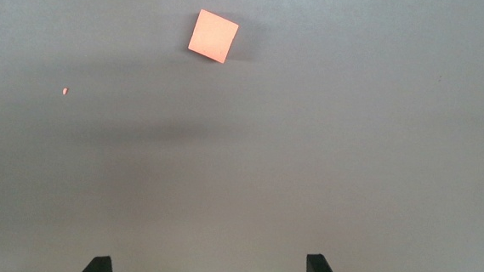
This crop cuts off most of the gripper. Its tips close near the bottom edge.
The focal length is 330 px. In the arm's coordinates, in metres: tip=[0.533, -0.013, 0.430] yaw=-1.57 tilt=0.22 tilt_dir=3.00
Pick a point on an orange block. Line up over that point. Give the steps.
Orange block: pixel (213, 36)
Spot straight below the gripper: (230, 92)
Error right in the image ≈ -0.024 m
Error up in the image ≈ 0.095 m
Image right, in the arm's axes = (cos(yaw), sin(yaw)) = (cos(-1.57), sin(-1.57)) = (0.001, -1.000)
Image up, in the arm's axes = (-sin(yaw), cos(yaw)) = (1.000, 0.001)
Move = error right × image right + error up × image up = -0.024 × (0.001, -1.000) + 0.095 × (1.000, 0.001) = (0.095, 0.024) m
New position = tip + move = (0.533, -0.013) + (0.095, 0.024) = (0.628, 0.011) m
Length of the move = √(0.095² + 0.024²) = 0.098 m
Already lined up (within 0.02 m)? 0.098 ≥ 0.02, so no
